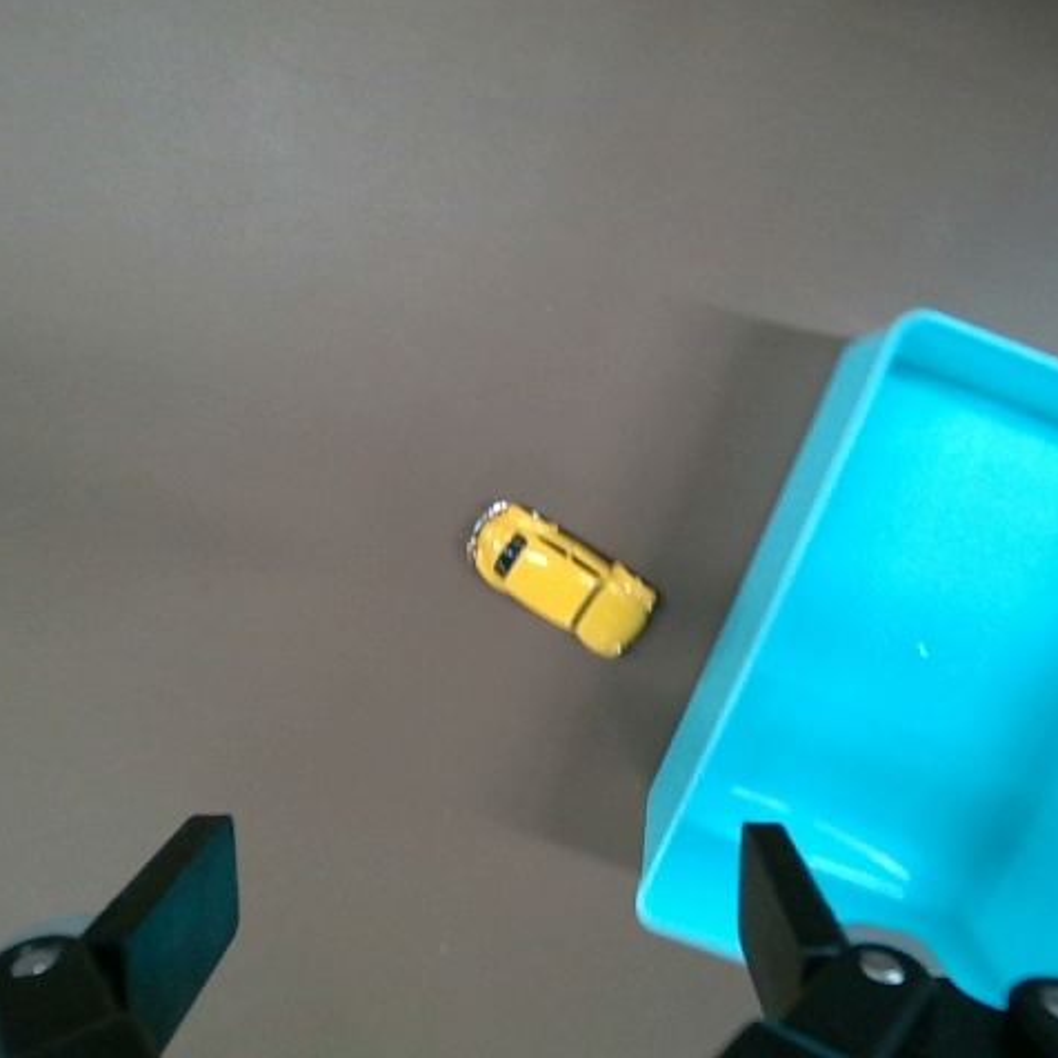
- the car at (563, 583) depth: 45.9 centimetres
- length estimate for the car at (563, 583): 10.9 centimetres
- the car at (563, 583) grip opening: 4.5 centimetres
